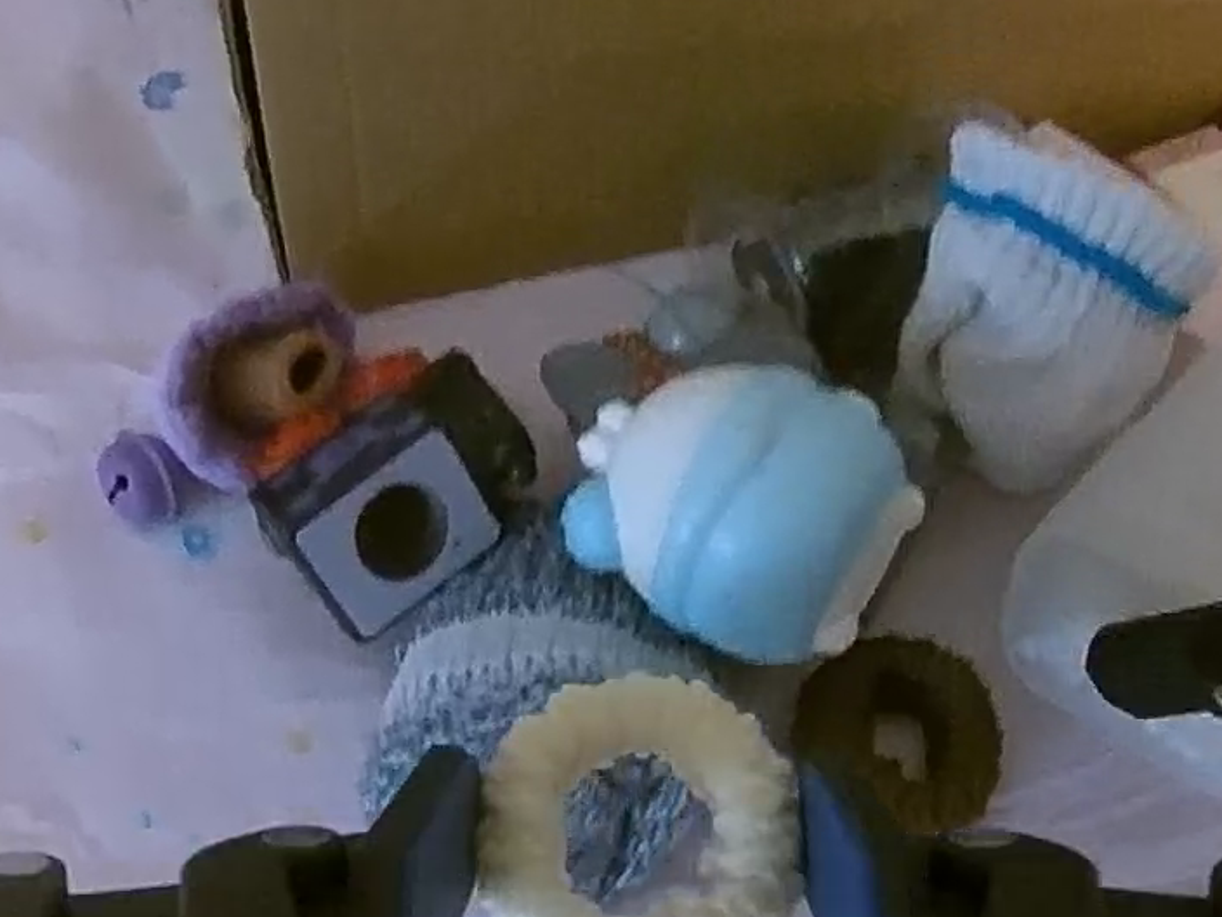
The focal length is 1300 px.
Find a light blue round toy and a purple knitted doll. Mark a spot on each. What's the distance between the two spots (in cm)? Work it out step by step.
Light blue round toy: pixel (747, 504), depth ≈ 18.9 cm
Purple knitted doll: pixel (261, 382), depth ≈ 24.9 cm
Difference across the image ≈ 9.4 cm
Depth difference = 24.9 - 18.9 = 6.0 cm
Straight-line distance = sqrt(difference across the image^2 + depth difference^2) = sqrt(9.4^2 + 6.0^2) = 11.2 cm
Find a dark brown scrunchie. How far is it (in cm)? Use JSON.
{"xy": [898, 730], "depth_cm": 23.8}
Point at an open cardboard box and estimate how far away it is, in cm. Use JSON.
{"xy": [764, 0], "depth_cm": 26.8}
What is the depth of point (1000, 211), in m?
0.224
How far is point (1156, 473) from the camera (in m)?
0.233
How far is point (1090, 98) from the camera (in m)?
0.324
